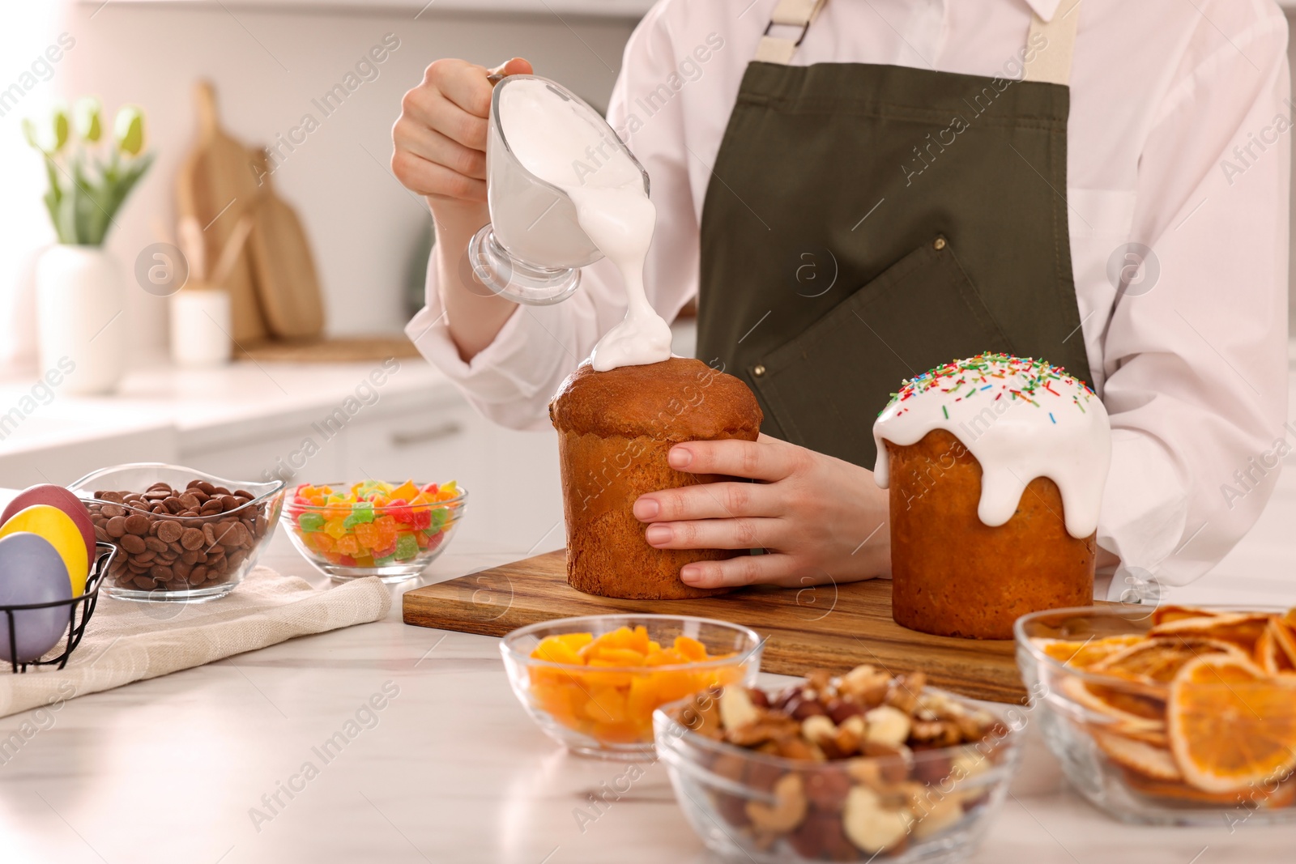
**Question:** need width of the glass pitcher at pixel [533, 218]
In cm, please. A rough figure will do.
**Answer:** 9 cm

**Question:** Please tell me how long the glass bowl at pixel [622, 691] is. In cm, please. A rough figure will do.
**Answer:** 12 cm

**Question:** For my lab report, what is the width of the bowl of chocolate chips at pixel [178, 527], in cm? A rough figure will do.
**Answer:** 10 cm

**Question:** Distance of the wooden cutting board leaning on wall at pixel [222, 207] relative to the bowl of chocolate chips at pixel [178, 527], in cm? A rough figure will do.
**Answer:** 126 cm

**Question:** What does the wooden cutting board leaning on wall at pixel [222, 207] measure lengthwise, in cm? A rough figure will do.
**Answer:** 31 cm

